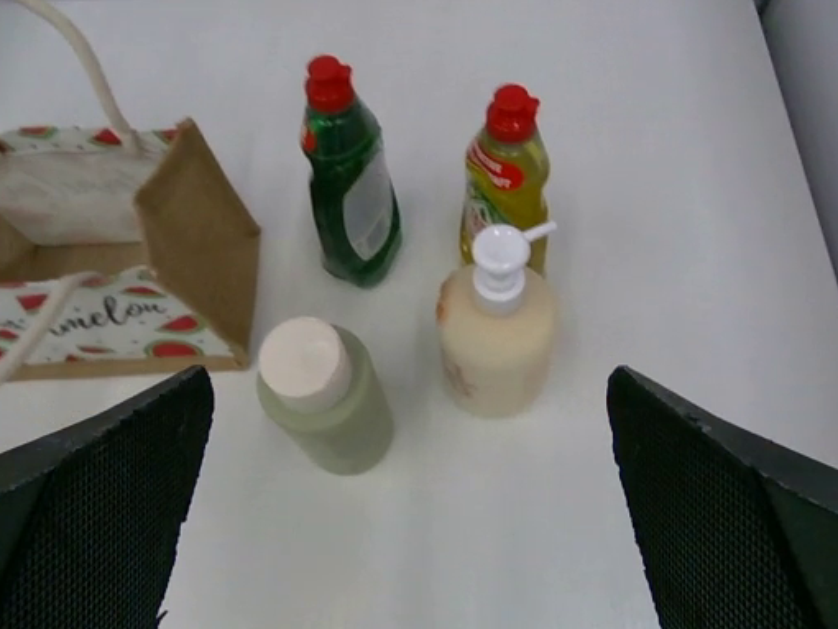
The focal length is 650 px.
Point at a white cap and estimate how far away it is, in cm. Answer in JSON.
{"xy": [303, 360], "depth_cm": 35.3}
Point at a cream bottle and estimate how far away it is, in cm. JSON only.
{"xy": [497, 307], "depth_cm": 36.9}
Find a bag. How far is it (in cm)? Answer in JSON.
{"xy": [66, 253], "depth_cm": 58.4}
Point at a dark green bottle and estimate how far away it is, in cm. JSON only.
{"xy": [350, 188], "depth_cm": 44.4}
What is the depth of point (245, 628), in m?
0.437
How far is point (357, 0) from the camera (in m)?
0.735
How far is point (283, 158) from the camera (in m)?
0.631
